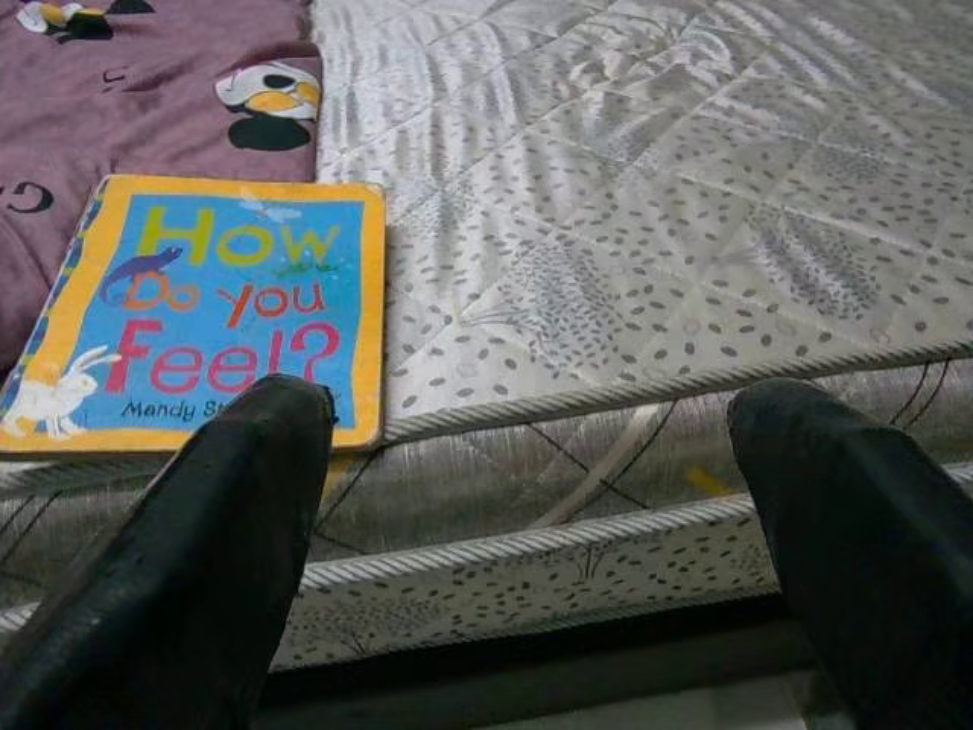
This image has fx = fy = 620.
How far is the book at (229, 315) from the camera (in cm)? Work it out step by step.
True size ≈ 16.4 cm
Edge pixels: (41, 315), (380, 315)
Size in the image = 380 - 41 = 339 px
Depth = focal length · true size / size in the image = 620 · 16.4 / 339 = 30.0 cm
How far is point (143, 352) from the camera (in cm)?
29.5
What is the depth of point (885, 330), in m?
0.325
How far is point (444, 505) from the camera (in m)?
0.295
